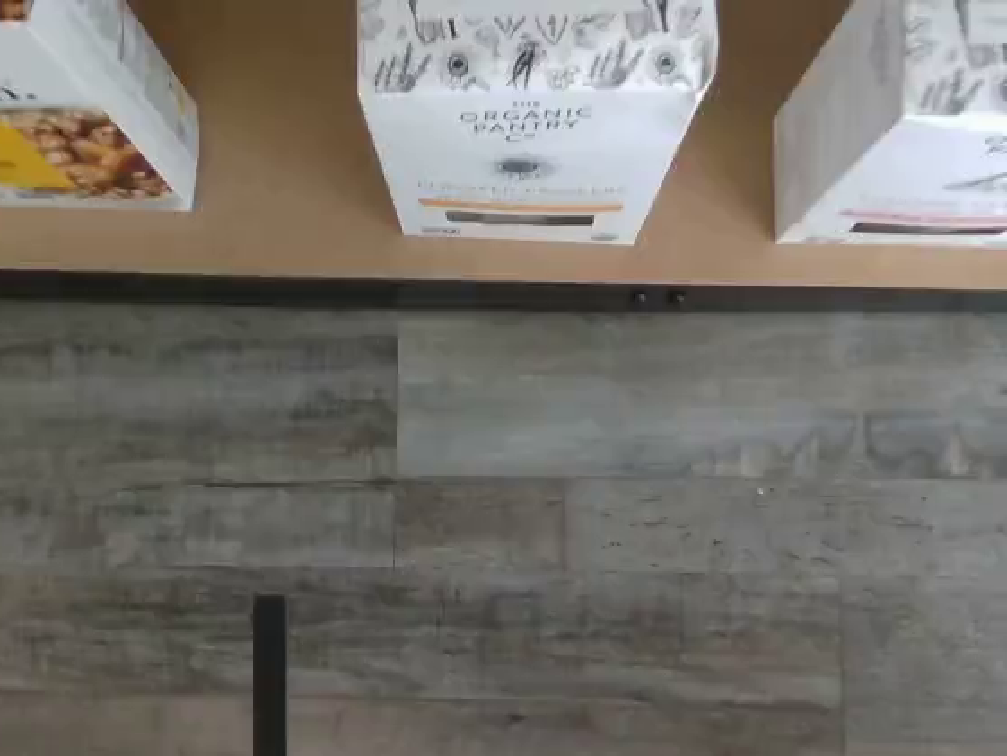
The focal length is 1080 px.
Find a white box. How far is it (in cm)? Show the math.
Pixel: (539, 133)
Edge pixels: (367, 123), (690, 123)
Size in the image = 690 − 367 = 323 px
Physical size ≈ 11.9 cm
Depth = focal length × physical size ÷ size in the image = 1080 × 11.9 ÷ 323 = 39.8 cm
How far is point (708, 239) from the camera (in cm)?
55.1
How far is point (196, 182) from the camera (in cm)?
56.4
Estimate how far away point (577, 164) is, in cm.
43.9
